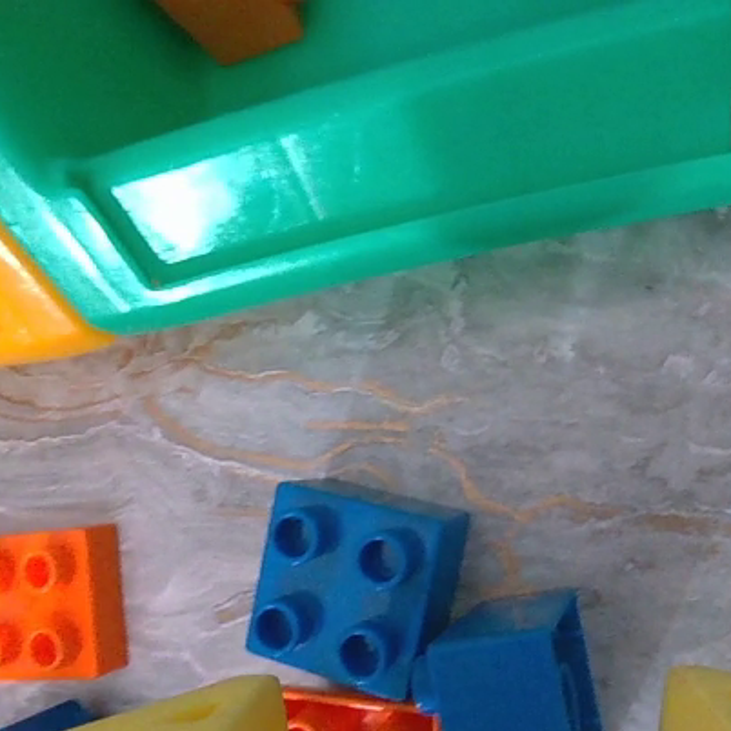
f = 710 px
- To hold on to the green container at 182,190 for as long as possible while panning, which way should the camera go, left or right? Answer in JSON.
- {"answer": "left"}
- If the wrist turned the camera away from the green container at 182,190, would it be turning left or right? Answer in JSON.
- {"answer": "right"}
